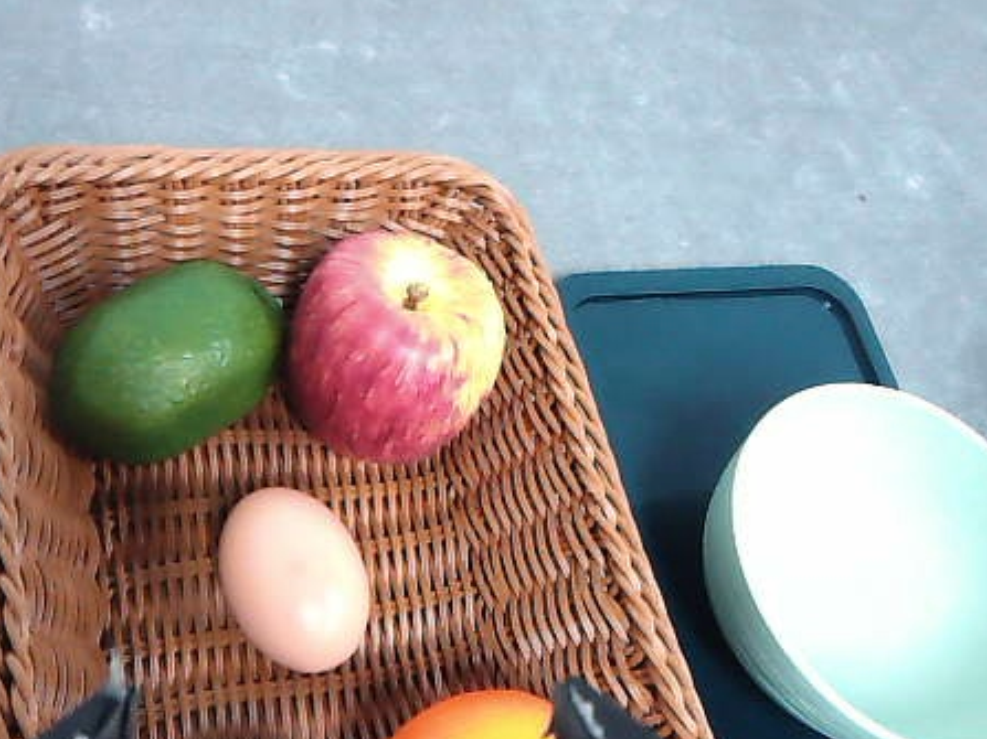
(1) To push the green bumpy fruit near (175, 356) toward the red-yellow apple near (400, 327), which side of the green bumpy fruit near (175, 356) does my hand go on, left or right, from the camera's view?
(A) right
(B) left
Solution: B
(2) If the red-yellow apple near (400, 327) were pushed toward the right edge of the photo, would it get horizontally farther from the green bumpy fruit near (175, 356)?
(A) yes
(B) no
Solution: A
